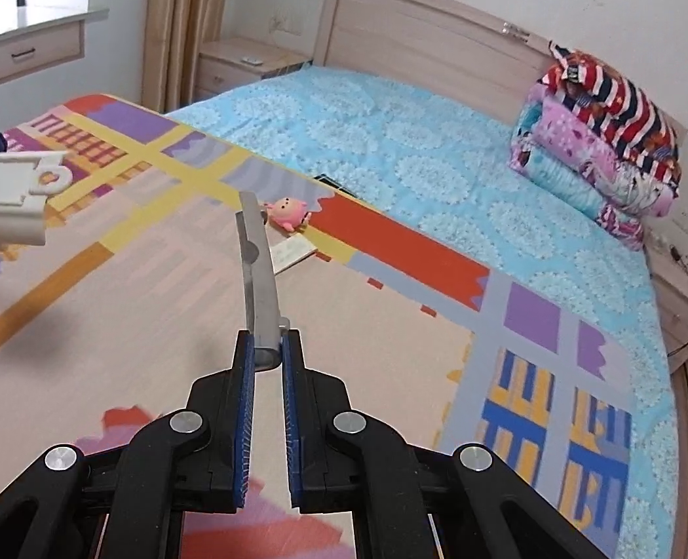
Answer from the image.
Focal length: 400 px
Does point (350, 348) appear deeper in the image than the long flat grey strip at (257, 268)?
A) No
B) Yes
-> B
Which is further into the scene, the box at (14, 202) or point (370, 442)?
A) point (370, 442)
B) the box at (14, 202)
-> B
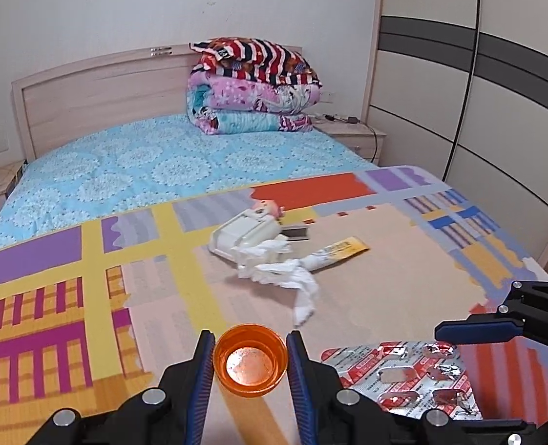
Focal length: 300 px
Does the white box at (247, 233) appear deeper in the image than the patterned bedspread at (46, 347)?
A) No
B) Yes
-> B
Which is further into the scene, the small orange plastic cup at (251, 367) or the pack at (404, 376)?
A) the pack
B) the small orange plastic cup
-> A
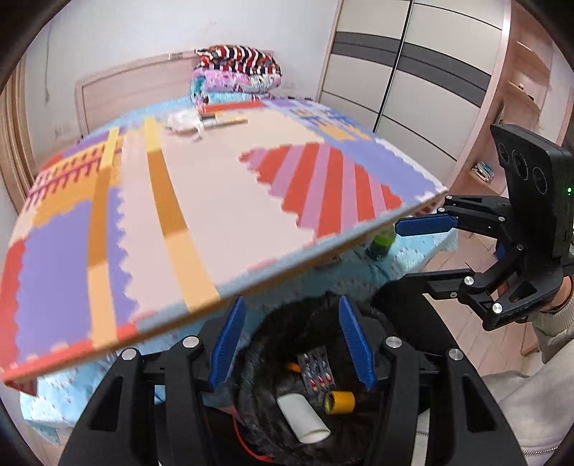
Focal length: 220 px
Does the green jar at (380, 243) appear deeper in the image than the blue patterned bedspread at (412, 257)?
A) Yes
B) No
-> B
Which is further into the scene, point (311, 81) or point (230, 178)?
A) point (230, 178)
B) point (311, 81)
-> B
